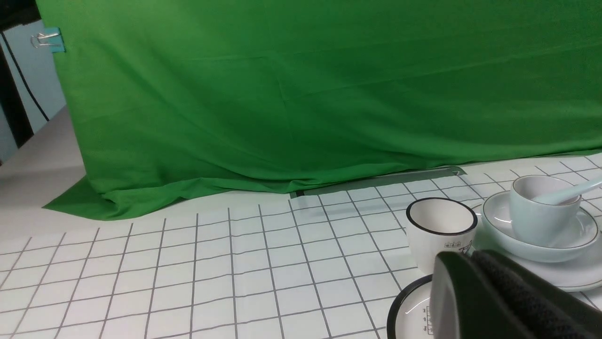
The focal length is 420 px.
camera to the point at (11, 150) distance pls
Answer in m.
1.017m
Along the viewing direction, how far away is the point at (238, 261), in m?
0.549m
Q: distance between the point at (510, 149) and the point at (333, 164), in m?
0.315m
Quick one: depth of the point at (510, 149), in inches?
29.5in
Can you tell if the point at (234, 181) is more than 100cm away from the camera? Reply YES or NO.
NO
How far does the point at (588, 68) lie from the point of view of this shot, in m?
0.706m
